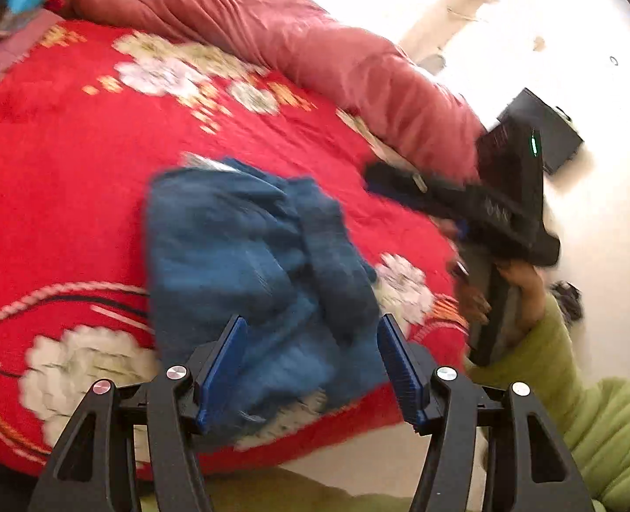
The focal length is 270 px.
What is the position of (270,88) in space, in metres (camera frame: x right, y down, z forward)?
(-0.094, -0.362, 0.500)

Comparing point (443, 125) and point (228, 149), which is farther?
point (443, 125)

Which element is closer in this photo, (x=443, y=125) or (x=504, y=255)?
(x=504, y=255)

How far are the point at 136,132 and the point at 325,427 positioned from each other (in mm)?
329

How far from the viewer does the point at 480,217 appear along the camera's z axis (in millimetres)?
130

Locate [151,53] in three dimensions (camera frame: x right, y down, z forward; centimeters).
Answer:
(-30.2, -37.6, 32.5)

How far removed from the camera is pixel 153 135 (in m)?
0.230

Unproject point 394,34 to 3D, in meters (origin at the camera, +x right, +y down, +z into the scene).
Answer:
(0.918, -2.503, 2.198)

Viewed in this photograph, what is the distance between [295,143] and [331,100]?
357mm

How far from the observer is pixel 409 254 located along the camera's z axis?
15.42 inches

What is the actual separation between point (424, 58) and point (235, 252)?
364.1cm

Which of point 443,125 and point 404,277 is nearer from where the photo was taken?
point 404,277

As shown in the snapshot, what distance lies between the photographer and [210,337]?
13.2 centimetres

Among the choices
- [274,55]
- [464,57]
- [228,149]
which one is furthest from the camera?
[464,57]

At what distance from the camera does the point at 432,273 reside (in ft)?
1.304

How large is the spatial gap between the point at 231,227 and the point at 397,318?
198 mm

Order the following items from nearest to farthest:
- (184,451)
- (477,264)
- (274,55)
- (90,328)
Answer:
(184,451), (90,328), (477,264), (274,55)

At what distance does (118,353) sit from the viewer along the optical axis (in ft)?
0.384

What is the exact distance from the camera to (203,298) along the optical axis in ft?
0.451

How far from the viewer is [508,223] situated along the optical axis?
0.130 meters

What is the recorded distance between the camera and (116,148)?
19.2cm

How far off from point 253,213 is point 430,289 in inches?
11.35

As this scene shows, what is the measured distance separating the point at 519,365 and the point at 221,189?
10.68 inches
